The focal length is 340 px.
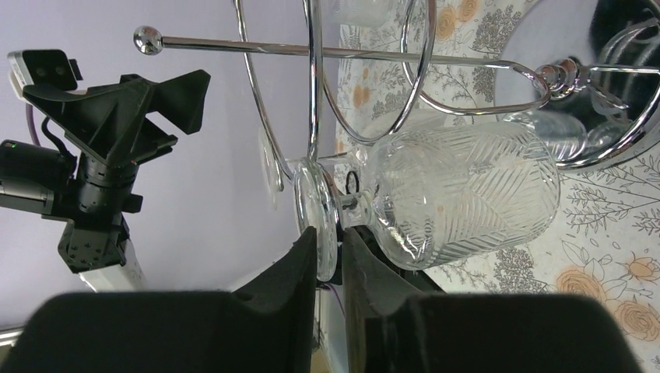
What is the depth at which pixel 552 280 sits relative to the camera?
0.301 m

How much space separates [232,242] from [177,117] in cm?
54.8

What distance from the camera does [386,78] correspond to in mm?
559

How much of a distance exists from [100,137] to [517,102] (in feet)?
1.279

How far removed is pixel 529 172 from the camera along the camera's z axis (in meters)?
0.184

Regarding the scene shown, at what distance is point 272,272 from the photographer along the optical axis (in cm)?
9.2

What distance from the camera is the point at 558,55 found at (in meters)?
0.280

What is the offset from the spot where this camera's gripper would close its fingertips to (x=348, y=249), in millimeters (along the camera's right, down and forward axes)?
(6, 2, -35)

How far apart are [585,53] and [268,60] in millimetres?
627

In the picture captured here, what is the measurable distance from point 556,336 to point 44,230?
95.3 cm

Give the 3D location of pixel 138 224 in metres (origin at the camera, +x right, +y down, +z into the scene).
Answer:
(-0.453, 0.079, 0.780)

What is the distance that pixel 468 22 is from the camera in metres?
0.374

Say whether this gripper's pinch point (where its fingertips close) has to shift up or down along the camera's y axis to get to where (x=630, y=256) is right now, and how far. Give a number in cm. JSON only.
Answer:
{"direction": "down", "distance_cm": 2.9}

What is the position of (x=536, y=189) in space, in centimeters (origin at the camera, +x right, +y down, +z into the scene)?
(11.3, 0.0, 18.6)

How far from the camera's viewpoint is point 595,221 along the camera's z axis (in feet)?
0.861

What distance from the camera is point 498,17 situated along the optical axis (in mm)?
334

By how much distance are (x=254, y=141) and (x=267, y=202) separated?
0.160 metres

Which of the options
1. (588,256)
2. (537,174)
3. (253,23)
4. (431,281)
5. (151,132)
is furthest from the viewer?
(253,23)

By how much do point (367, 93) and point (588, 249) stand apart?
1.484ft

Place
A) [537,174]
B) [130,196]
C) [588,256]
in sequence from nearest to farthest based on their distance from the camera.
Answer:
[537,174]
[588,256]
[130,196]

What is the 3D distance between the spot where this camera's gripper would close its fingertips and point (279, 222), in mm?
756

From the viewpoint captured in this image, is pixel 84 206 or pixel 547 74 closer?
pixel 547 74

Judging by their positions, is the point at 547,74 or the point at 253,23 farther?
the point at 253,23

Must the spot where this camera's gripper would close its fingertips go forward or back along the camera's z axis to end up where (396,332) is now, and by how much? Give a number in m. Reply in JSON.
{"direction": "back", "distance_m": 0.106}

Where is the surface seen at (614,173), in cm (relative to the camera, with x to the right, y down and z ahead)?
(20.9, -1.2, 24.7)

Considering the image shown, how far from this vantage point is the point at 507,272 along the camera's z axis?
0.349 meters

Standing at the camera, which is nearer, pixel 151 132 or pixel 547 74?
pixel 547 74
